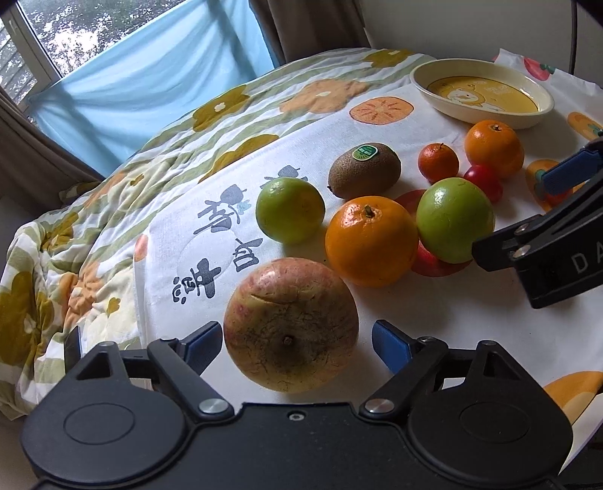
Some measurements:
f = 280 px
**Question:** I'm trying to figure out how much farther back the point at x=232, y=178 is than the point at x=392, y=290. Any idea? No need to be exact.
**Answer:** It's 143 millimeters farther away.

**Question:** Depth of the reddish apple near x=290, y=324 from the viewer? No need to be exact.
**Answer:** 114 millimeters or so.

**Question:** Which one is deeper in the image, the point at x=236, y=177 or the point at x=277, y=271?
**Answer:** The point at x=236, y=177 is the farther one.

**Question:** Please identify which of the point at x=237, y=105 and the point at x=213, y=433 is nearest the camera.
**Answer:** I'd say the point at x=213, y=433.

